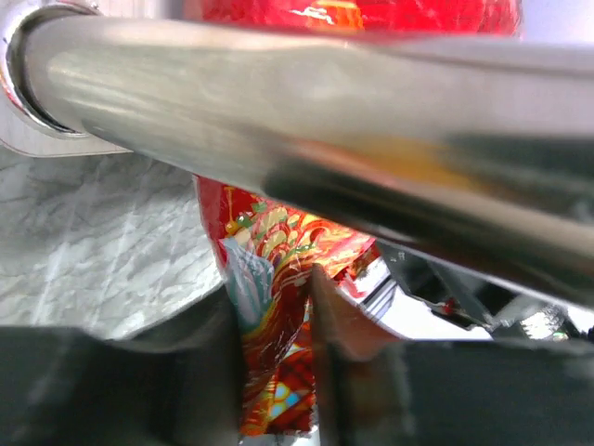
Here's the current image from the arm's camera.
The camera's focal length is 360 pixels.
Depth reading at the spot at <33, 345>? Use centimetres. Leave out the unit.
3.3

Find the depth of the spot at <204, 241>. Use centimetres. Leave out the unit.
23.7

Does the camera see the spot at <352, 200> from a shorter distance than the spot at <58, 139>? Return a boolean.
true

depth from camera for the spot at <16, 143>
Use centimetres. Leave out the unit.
8.1

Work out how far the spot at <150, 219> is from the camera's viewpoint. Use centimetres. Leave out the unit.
19.6

